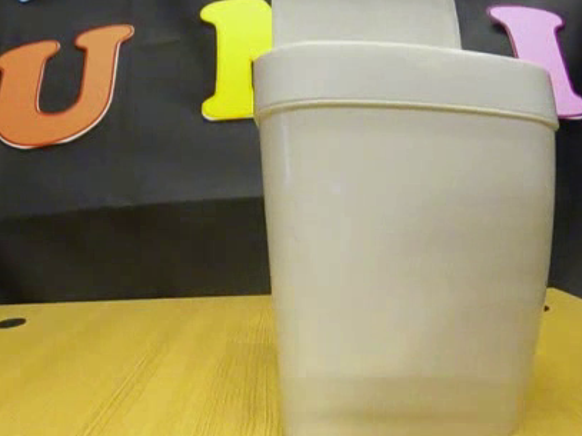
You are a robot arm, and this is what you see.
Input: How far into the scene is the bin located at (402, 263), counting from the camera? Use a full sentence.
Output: Seen from the camera, the bin located at (402, 263) lies at a depth of 0.254 metres.
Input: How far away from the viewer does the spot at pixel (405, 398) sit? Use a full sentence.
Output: The camera sees the spot at pixel (405, 398) at a depth of 0.260 metres.
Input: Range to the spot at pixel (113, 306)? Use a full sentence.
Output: The camera is separated from the spot at pixel (113, 306) by 0.683 metres.
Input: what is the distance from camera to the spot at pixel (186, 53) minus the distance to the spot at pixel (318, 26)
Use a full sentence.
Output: Relative to the camera, the spot at pixel (186, 53) is deeper than the spot at pixel (318, 26) by 0.345 metres.
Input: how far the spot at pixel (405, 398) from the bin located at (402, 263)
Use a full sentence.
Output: From the spot at pixel (405, 398) to the bin located at (402, 263) it is 0.099 metres.
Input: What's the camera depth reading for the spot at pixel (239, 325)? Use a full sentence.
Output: The distance from the camera to the spot at pixel (239, 325) comes out to 0.565 metres.
